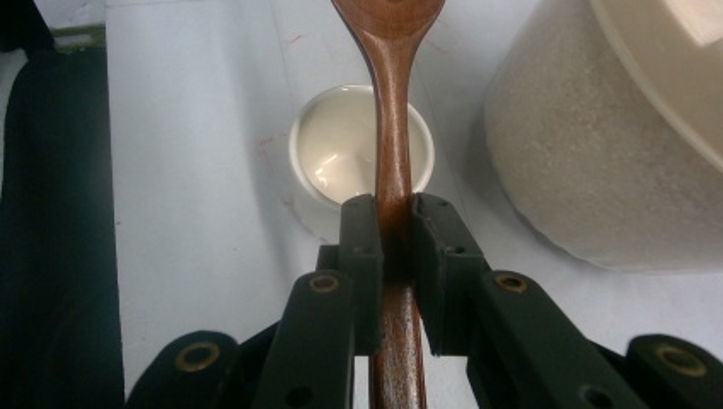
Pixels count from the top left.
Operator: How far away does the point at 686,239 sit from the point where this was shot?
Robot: Roughly 14.7 centimeters from the viewpoint.
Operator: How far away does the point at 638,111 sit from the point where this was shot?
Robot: Roughly 12.5 centimeters from the viewpoint.
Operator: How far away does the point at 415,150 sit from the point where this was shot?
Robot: Roughly 16.8 centimeters from the viewpoint.
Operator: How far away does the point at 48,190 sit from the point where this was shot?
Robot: Roughly 26.4 centimeters from the viewpoint.
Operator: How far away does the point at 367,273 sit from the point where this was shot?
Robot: Roughly 7.3 centimeters from the viewpoint.
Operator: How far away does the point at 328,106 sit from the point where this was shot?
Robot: Roughly 16.9 centimeters from the viewpoint.
